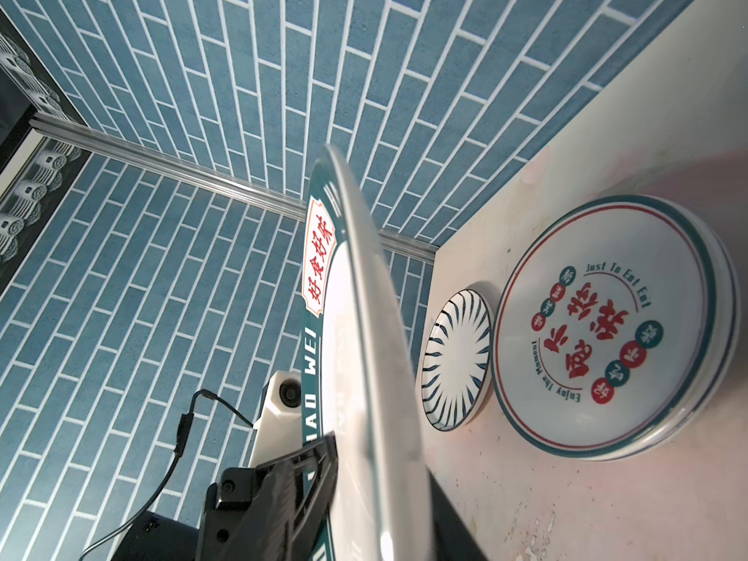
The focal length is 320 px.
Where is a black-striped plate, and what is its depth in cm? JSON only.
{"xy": [456, 359], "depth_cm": 50.2}
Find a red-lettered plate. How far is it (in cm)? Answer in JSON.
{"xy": [607, 330], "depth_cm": 25.0}
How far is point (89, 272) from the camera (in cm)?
66.1
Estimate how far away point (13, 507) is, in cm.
53.3
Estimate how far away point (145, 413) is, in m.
0.604
